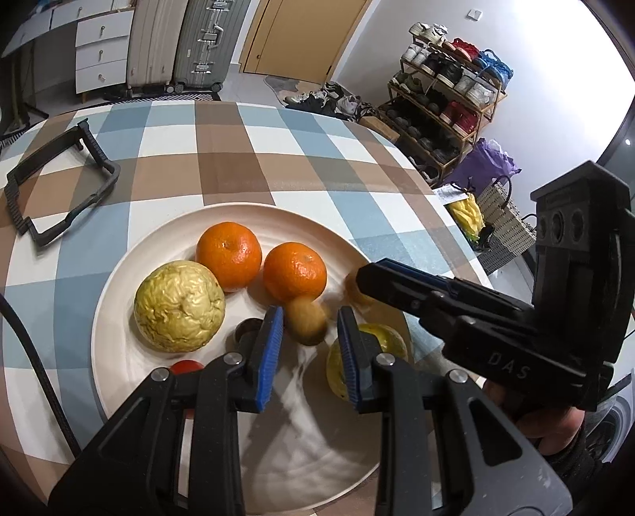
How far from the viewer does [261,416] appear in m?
0.132

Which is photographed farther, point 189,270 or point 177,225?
point 177,225

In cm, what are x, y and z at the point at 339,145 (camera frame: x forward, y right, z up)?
(39.0, 4.7, 17.7)

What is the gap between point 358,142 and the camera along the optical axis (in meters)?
0.432

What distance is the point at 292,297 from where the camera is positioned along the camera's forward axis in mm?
169

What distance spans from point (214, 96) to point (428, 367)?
179.6 cm

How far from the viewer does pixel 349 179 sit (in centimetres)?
33.6

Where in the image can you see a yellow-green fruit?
[380,337]

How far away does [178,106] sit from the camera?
30.0cm

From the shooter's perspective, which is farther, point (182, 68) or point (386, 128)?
point (386, 128)

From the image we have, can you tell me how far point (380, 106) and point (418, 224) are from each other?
69.42 inches

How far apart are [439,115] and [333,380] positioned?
1.743m

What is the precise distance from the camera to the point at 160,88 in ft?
3.739

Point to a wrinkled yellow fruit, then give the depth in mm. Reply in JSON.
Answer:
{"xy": [179, 305], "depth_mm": 109}

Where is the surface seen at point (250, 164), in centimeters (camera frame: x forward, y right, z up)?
(27.6, -7.3, 10.2)

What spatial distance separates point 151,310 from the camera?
0.341 feet

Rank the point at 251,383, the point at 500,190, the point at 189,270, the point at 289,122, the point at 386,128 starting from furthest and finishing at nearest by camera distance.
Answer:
the point at 386,128 > the point at 500,190 > the point at 289,122 > the point at 189,270 > the point at 251,383

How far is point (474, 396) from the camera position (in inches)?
2.05

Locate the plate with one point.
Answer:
(103, 317)

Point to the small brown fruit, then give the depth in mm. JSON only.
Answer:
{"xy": [305, 322], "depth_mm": 133}

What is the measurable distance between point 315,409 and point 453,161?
1688 mm

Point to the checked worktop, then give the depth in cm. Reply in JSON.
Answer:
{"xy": [237, 158], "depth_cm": 27.3}

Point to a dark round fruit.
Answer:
(246, 329)
